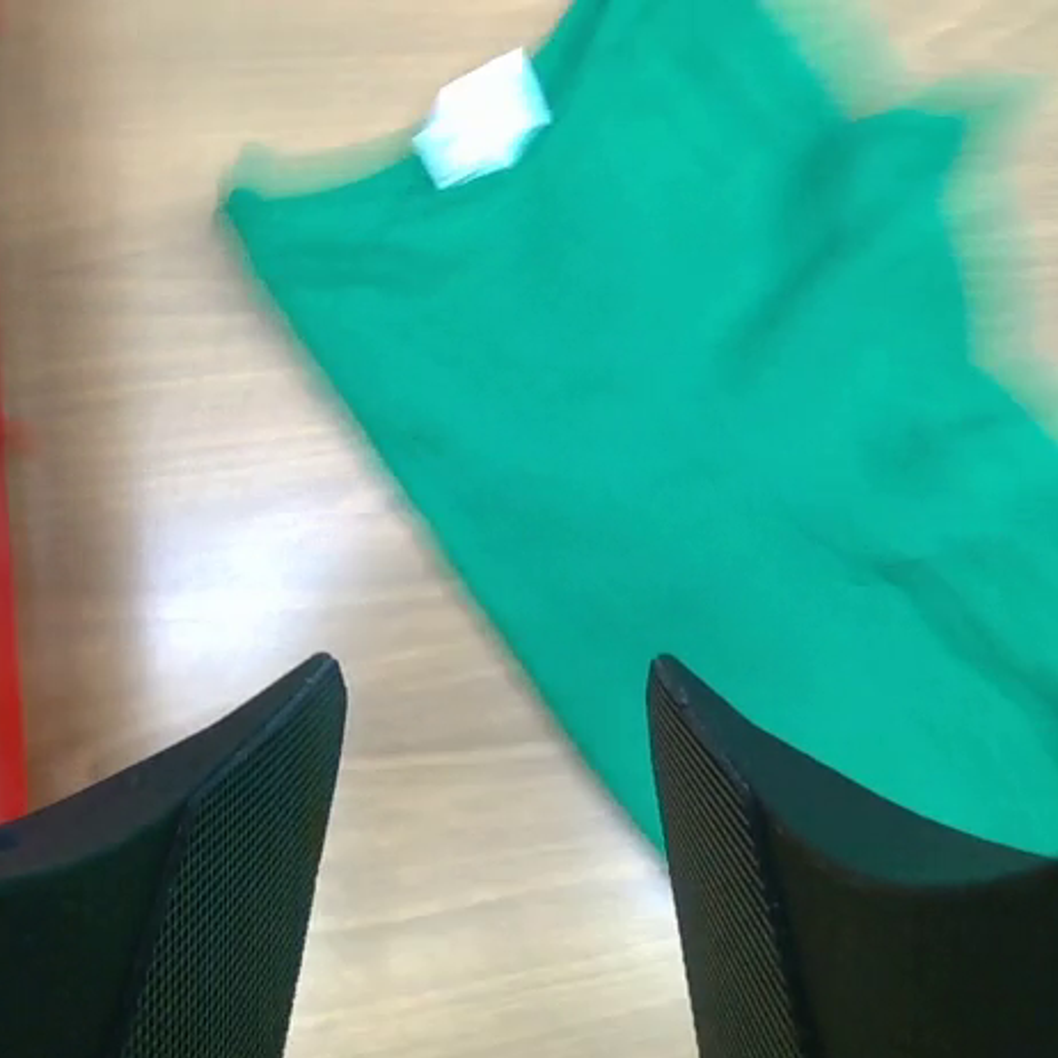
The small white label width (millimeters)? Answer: 50
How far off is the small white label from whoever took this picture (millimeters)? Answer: 319
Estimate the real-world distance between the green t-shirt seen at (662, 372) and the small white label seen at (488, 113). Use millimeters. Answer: 112
